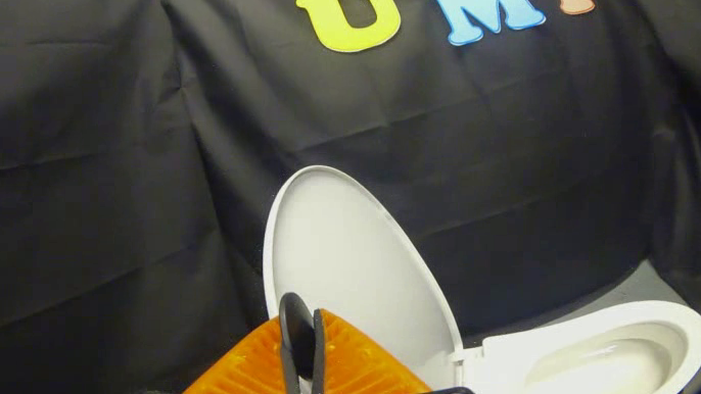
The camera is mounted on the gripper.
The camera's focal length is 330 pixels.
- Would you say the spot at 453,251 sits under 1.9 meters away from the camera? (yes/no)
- Yes
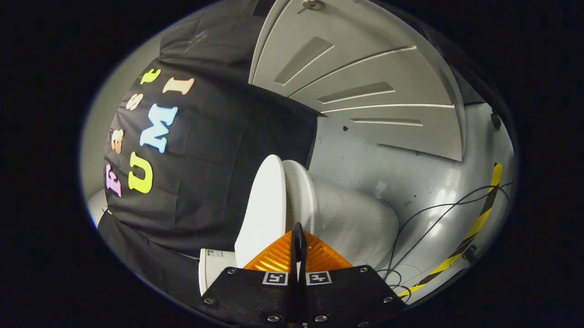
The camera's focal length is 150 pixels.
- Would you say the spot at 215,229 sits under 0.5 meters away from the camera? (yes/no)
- No
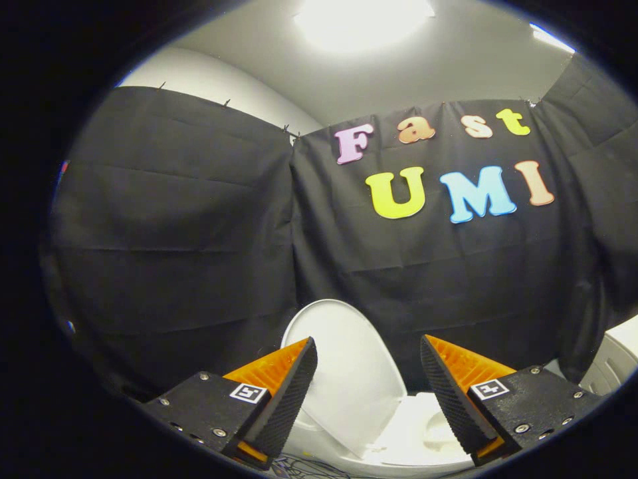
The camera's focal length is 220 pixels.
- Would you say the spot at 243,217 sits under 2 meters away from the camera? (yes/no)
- Yes
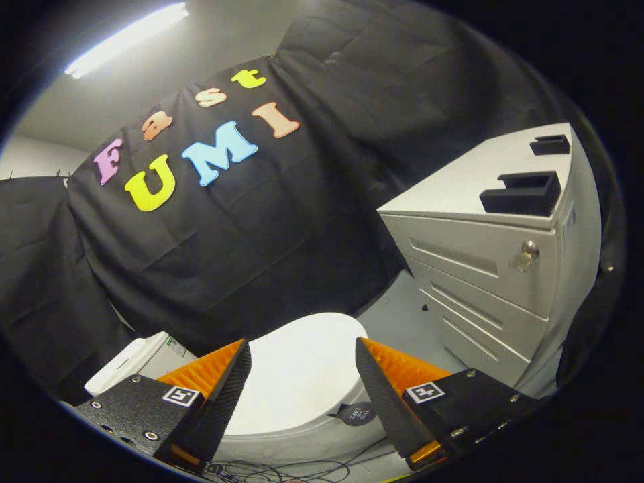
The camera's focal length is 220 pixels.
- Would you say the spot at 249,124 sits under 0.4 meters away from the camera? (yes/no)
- No
